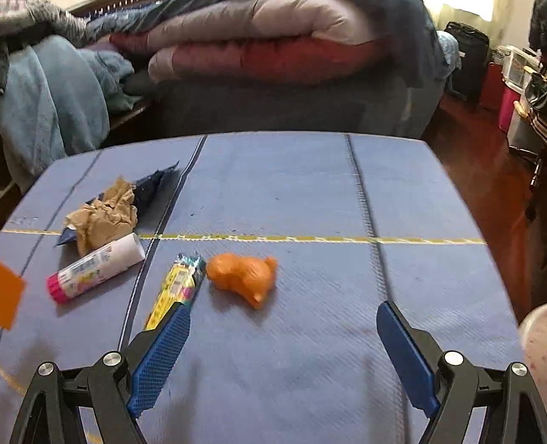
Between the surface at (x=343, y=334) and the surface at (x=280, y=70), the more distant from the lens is the surface at (x=280, y=70).
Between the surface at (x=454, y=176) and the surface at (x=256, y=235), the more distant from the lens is the surface at (x=454, y=176).
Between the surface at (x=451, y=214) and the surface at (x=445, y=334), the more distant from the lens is the surface at (x=451, y=214).
